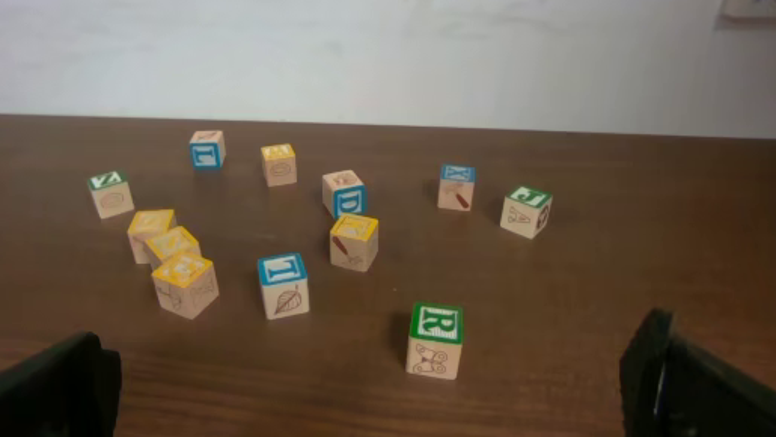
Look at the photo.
For alignment with the scattered cubes, would you move the gripper left or right?
=> right
how far do I still have to push forward to be even with the scattered cubes
[cm] Round it.
=> 14 centimeters
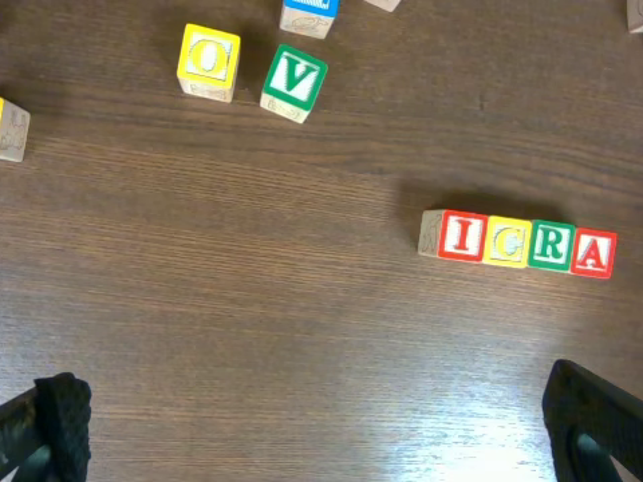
For alignment with the cube near (594, 251), would you move the gripper left or right?
=> right
how far do I still have to push forward to be even with the cube near (594, 251)
[cm] Round it.
=> 18 centimeters
